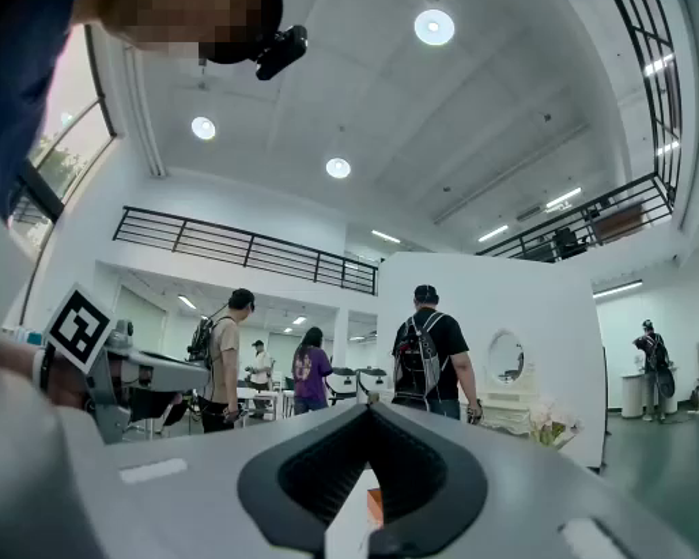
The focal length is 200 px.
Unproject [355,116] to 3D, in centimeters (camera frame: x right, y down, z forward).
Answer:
(6.1, -352.9, 388.7)

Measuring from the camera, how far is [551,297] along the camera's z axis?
1562 mm

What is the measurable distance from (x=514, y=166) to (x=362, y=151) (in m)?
3.821

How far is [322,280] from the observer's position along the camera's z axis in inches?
187.67

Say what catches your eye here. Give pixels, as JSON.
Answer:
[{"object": "box", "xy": [377, 506]}]

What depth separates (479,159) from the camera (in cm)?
421.5

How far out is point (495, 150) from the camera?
3.838m

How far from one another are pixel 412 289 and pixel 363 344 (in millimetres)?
5198

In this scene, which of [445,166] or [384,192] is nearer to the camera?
[445,166]

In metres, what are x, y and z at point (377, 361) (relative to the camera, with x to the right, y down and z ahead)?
(0.566, 1.694, 4.014)

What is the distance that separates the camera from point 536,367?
1486mm

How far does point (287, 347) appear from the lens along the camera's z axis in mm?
7666

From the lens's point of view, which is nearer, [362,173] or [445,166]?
[445,166]

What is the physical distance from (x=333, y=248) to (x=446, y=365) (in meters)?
4.276

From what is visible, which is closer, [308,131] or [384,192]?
[308,131]

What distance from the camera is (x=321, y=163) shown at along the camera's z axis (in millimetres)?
5144

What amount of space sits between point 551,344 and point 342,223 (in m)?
5.116

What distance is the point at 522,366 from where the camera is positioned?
162.0 centimetres
